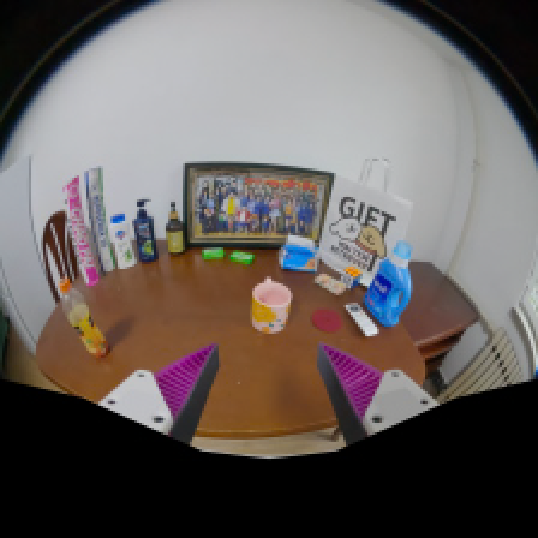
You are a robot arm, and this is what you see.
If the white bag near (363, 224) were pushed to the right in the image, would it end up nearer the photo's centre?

No

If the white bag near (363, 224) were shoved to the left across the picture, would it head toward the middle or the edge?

The middle

